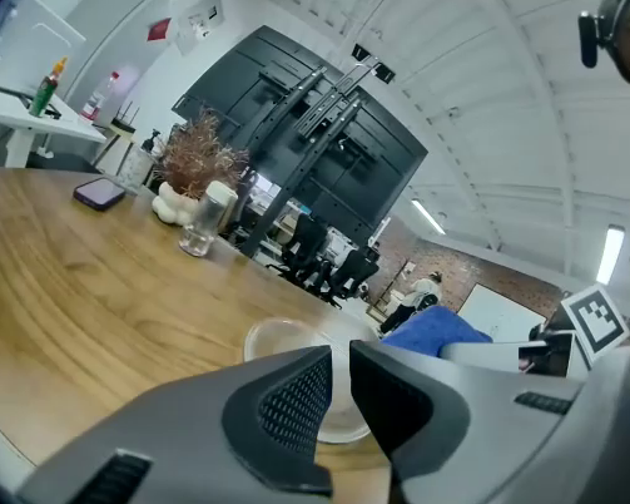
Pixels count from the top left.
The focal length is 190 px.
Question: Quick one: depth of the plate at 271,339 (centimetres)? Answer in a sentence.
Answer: The camera sees the plate at 271,339 at a depth of 30.7 centimetres.

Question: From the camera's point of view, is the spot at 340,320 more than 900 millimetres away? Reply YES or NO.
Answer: NO.

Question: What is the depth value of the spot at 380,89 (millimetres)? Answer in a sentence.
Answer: Looking through the camera, the spot at 380,89 is about 1897 millimetres away.

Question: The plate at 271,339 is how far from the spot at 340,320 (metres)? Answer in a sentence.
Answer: From the spot at 340,320 to the plate at 271,339 it is 0.334 metres.

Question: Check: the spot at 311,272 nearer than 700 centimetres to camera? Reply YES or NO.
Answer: YES.

